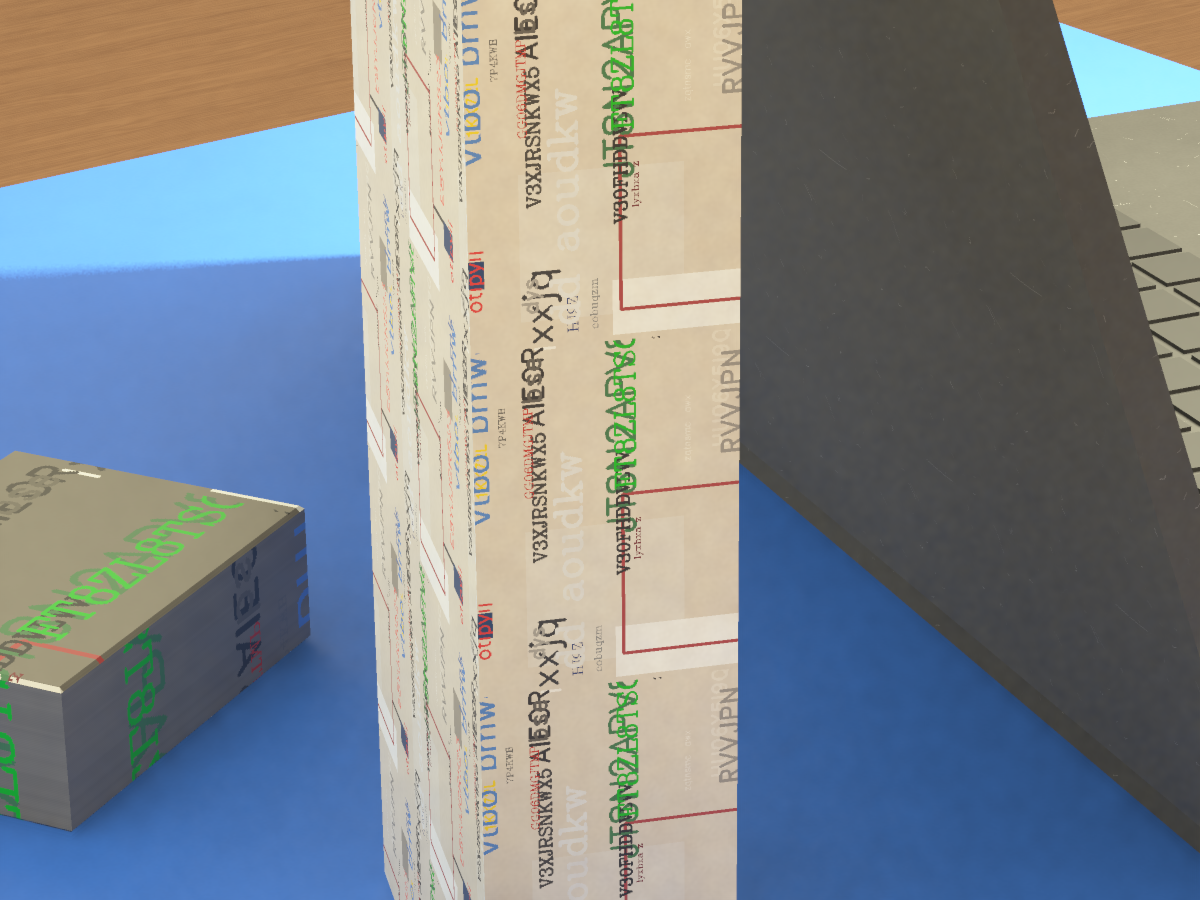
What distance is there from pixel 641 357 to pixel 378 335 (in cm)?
8.4

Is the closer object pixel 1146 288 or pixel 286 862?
pixel 286 862

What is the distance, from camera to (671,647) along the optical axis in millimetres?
501

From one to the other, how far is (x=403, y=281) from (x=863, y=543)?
21.1 centimetres

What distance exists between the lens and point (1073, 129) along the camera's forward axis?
520 millimetres

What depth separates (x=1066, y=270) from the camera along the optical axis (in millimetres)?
536

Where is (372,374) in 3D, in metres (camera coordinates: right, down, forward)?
(-0.036, -0.012, 0.567)

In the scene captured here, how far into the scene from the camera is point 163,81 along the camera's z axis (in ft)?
13.39

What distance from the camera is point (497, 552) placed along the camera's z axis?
1.605 ft

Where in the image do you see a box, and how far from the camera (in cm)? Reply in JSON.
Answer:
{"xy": [129, 623], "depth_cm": 63.8}

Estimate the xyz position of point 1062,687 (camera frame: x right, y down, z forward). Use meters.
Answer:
(0.084, 0.043, 0.642)

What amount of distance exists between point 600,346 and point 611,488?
0.070 ft

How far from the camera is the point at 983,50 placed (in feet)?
1.71

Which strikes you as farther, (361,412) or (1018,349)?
(361,412)

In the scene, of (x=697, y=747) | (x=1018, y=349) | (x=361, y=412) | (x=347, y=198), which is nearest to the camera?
(x=697, y=747)

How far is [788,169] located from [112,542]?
147 mm

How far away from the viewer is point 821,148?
614 mm

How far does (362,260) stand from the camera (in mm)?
565
